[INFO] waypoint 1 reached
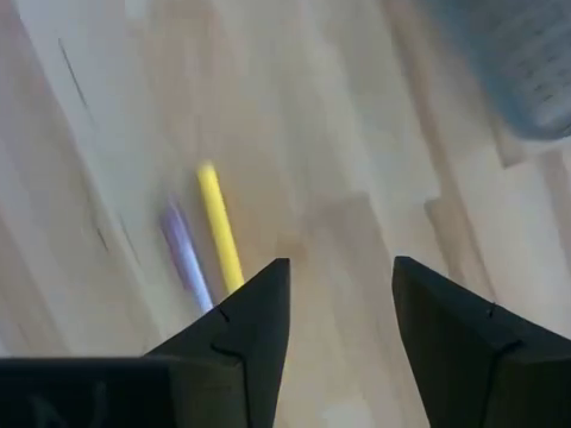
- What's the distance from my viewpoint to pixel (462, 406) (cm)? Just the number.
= 6.9
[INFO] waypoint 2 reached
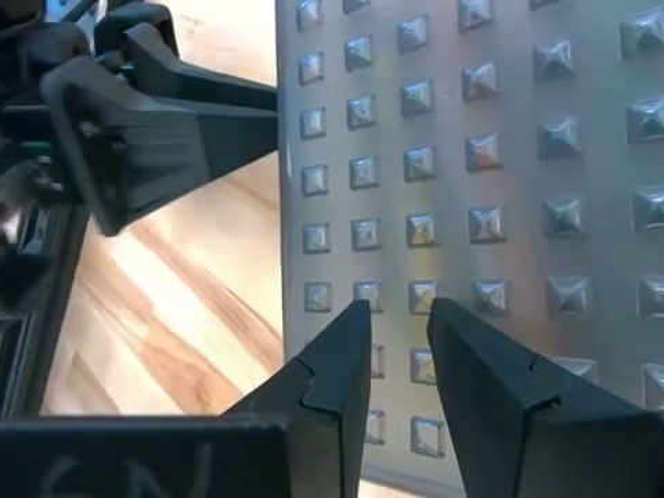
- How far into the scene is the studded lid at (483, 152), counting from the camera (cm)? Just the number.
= 10.4
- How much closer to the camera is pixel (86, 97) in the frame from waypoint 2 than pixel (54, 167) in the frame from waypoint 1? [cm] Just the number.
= 5.8
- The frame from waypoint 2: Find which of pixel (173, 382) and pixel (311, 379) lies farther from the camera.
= pixel (173, 382)
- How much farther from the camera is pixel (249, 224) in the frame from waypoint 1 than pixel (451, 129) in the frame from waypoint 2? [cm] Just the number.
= 10.6
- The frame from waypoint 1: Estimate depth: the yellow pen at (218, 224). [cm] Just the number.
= 21.1
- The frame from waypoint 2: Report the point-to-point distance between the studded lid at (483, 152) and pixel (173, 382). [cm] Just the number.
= 22.9
